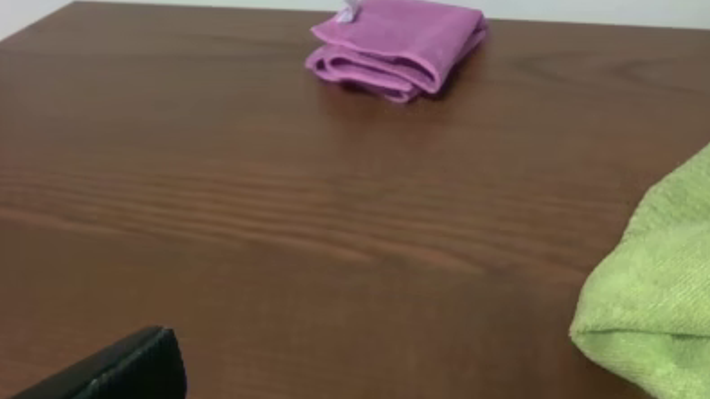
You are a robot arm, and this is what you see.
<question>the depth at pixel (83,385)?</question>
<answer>about 8.0 cm</answer>
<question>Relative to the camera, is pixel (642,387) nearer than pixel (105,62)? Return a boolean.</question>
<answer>true</answer>
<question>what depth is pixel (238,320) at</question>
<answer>about 31.6 cm</answer>
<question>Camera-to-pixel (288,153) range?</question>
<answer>about 43.0 cm</answer>
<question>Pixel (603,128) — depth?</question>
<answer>about 41.0 cm</answer>
